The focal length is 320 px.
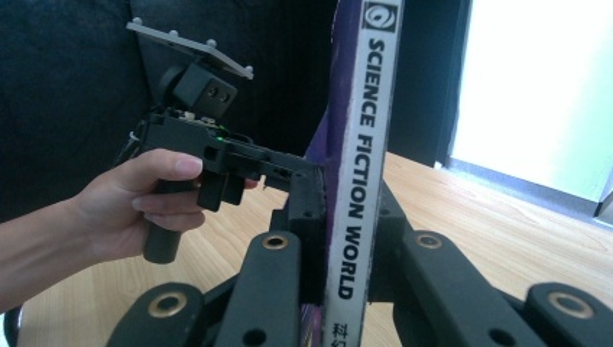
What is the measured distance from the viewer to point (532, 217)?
0.423 m

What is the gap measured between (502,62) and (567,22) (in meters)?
0.276

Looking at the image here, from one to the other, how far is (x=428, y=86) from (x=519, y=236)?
3.809 feet

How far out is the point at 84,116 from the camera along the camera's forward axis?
38.89 inches

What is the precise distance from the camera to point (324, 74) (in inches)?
57.55

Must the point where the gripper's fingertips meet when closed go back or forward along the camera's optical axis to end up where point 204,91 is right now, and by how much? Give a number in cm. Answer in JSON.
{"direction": "forward", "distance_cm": 10.0}

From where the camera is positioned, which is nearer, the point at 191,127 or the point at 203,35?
the point at 191,127

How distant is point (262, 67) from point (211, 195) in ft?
3.787

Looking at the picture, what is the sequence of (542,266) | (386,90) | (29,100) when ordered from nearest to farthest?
(386,90)
(542,266)
(29,100)

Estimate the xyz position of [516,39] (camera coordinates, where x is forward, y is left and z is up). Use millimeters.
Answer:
(1472, -996, 630)

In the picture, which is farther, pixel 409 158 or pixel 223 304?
pixel 409 158

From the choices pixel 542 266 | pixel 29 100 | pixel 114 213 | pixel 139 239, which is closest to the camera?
pixel 114 213

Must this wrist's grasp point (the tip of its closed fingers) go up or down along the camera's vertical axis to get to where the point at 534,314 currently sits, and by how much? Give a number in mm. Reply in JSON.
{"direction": "down", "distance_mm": 18}

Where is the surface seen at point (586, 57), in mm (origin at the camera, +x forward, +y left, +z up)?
(1310, -1175, 486)

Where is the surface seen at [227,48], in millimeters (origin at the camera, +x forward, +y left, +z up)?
(1172, 292, 466)

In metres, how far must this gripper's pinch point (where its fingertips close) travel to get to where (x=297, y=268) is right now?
0.053

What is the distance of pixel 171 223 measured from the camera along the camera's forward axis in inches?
8.92

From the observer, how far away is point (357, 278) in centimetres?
6.3

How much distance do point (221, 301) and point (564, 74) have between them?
71.34 inches

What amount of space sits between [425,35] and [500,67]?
513mm

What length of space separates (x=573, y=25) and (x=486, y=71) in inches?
14.51

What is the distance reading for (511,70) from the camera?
1.526m

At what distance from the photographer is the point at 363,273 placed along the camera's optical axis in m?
0.063

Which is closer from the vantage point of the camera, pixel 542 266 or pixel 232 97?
pixel 232 97

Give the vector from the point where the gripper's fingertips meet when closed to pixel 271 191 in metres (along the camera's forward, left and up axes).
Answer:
(0.418, 0.067, -0.025)

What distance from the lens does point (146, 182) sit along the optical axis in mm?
204

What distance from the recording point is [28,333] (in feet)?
0.990
